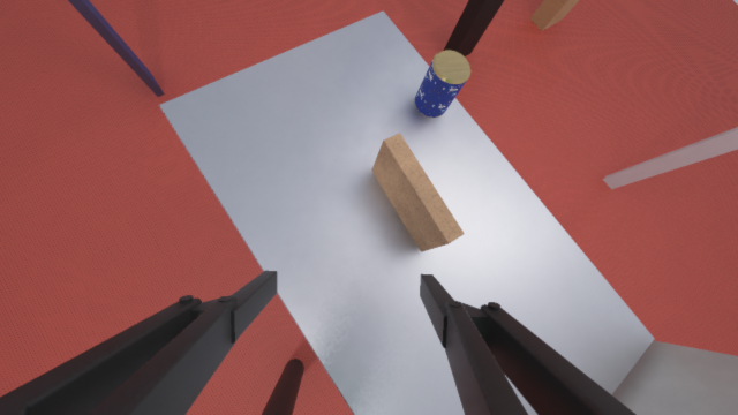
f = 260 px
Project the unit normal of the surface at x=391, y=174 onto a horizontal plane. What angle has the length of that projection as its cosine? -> 0 deg
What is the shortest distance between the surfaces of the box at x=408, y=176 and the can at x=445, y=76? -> 5.8 in
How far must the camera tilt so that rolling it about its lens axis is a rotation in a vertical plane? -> 73 deg
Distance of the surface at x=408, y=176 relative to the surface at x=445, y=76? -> 8.4 in
